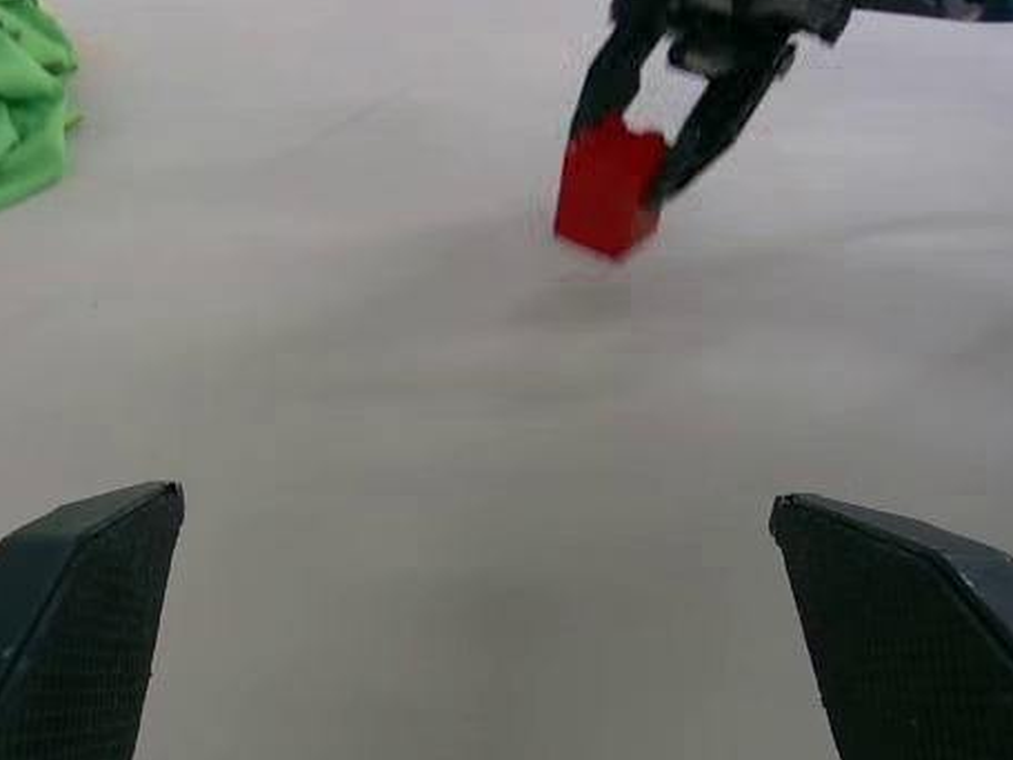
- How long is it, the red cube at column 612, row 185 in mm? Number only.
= 52
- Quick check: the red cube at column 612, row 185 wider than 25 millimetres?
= Yes
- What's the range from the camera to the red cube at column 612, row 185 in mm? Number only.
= 332
